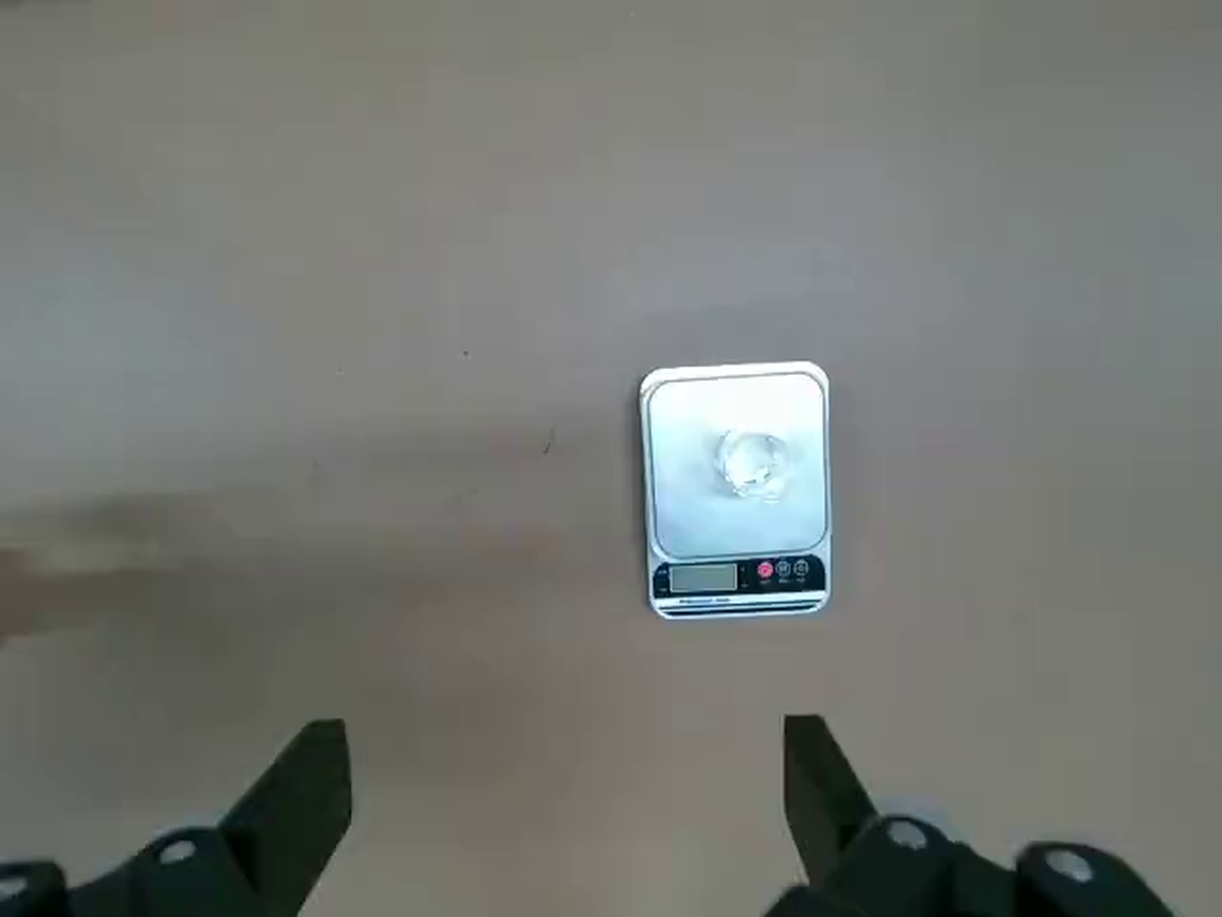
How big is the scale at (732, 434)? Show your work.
True size ≈ 20.3 cm
Edges: (733, 364), (742, 617)
Size in the image = √((742 − 733)² + (617 − 364)²) = 253 px
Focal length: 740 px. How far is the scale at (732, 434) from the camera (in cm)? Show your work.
Distance from the camera = focal length × true size / size in the image = 740 × 20.3 / 253 = 59.4 cm
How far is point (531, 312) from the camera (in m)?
0.59
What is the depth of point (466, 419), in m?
0.60
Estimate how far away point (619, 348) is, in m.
0.59
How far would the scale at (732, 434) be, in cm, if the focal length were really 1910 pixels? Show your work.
Distance from the camera = focal length × true size / size in the image = 1910 × 20.3 / 253 = 153.3 cm
